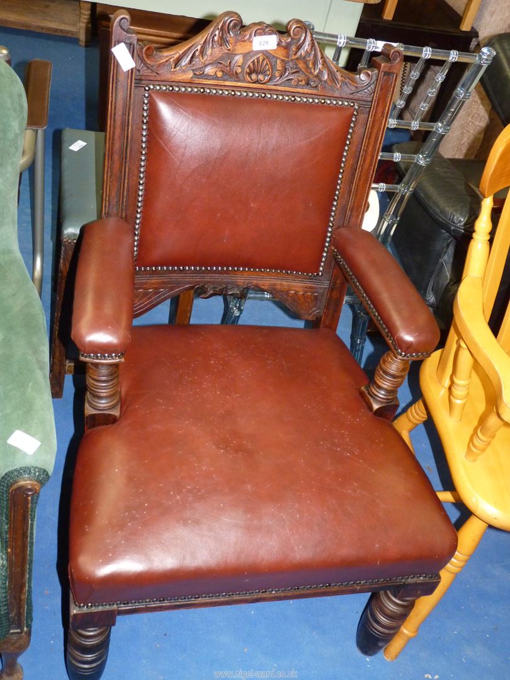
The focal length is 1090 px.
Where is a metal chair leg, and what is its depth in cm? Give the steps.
Pixel: (39, 213)
Endpoints: (39, 296), (41, 128)
Span in pixels = √((41 − 39)² + (296 − 128)²) = 168 px
Physical span ≈ 39.6 cm
Depth = focal length × physical span / span in pixels = 1090 × 39.6 / 168 = 256.9 cm
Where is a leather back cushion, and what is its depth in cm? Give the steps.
Pixel: (238, 180)
Endpoints: (145, 201), (340, 162)
Span in pixels = √((340 − 145)² + (201 − 162)²) = 199 px
Physical span ≈ 37.6 cm
Depth = focal length × physical span / span in pixels = 1090 × 37.6 / 199 = 205.9 cm
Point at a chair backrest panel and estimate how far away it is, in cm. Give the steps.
Pixel: (240, 160)
Endpoints: (140, 313), (308, 30)
Span in pixels = √((308 − 140)² + (313 − 30)²) = 329 px
Physical span ≈ 61.6 cm
Depth = focal length × physical span / span in pixels = 1090 × 61.6 / 329 = 204.1 cm
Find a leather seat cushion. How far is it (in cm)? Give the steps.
Pixel: (246, 472)
Endpoints: (75, 472), (425, 477)
Span in pixels = √((425 − 75)² + (477 − 472)²) = 350 px
Physical span ≈ 60.9 cm
Depth = focal length × physical span / span in pixels = 1090 × 60.9 / 350 = 189.7 cm
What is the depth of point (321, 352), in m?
2.15
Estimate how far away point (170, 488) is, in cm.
183.5
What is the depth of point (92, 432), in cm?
190.3
